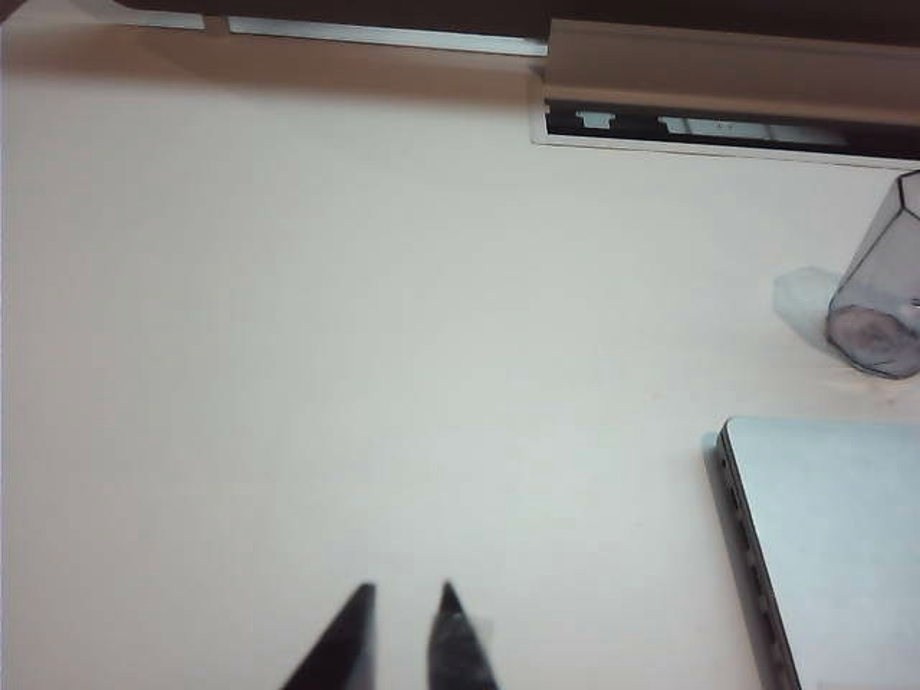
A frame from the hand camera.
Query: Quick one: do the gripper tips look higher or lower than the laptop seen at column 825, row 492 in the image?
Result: Lower.
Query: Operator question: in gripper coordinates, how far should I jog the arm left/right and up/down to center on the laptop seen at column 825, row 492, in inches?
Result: 7.0 inches to the right / 5.3 inches down.
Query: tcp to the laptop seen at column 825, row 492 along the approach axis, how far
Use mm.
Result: 179 millimetres.
